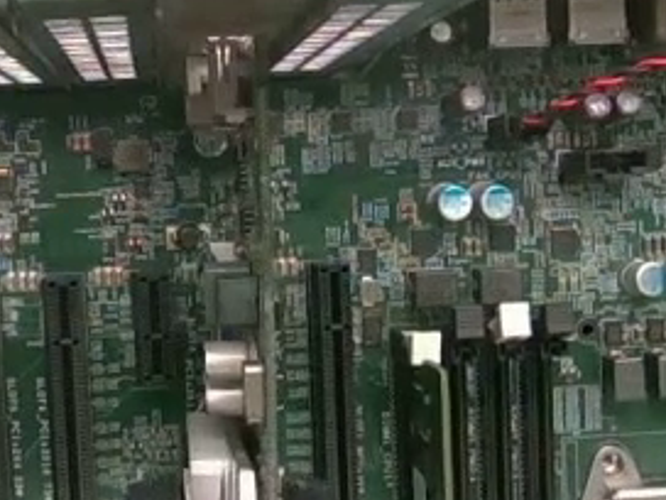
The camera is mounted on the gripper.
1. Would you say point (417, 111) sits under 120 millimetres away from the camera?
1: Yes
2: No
2
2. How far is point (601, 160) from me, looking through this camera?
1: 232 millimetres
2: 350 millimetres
1
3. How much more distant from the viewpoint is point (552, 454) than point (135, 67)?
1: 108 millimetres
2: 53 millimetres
2
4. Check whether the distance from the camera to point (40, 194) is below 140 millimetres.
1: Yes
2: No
2
